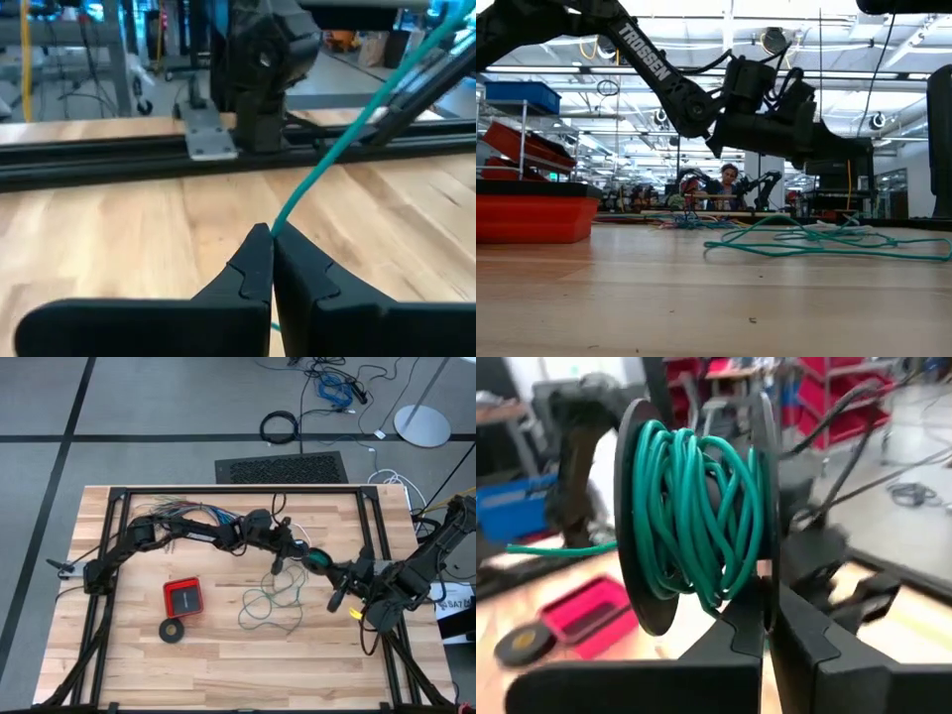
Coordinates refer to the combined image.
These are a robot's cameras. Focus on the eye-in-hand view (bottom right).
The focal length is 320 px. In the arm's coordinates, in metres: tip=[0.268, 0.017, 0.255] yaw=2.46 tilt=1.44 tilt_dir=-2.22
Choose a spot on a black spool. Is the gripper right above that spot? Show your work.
Black spool: at (637, 524)
Spot straight below the gripper: (766, 592)
Error right in the picture ≈ -0.033 m
Error up in the picture ≈ -0.007 m, after correcting for the viewing angle (in raw pixels, the point is above the landing spot)
Picture right, in the arm's axes = (cos(yaw), sin(yaw)) = (cos(2.46), sin(2.46)) = (-0.777, 0.630)
Picture up, in the arm's axes = (-sin(yaw), cos(yaw)) = (-0.630, -0.777)
Move = error right · picture right + error up · picture up = -0.033 · (-0.777, 0.630) + (-0.007) · (-0.630, -0.777) = (0.030, -0.015) m
New position = tip + move = (0.268, 0.017) + (0.030, -0.015) = (0.298, 0.002) m
Distance to move = √(0.030² + (-0.015)²) = 0.034 m
Lined up (within 0.02 m)? 0.034 ≥ 0.02, so no
